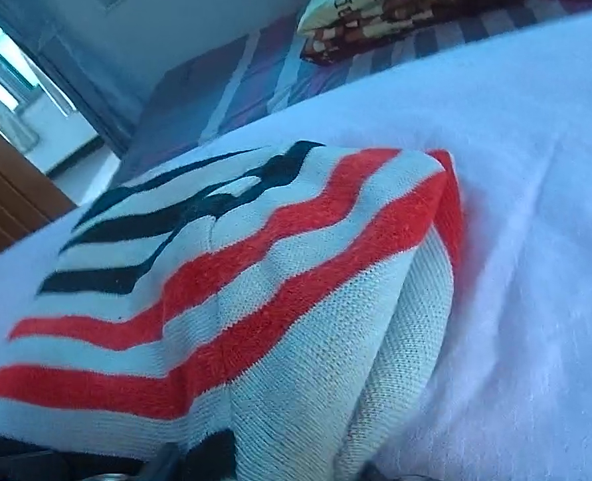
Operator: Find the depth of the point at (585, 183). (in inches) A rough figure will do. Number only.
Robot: 7
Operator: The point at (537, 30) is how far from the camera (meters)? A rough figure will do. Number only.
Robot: 0.28
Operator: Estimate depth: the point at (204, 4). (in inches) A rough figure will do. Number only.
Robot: 63
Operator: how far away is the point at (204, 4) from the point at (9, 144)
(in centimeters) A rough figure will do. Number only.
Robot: 143
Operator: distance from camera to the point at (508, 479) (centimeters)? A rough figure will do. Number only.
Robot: 13
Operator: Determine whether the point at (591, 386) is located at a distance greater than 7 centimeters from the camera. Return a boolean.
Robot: True
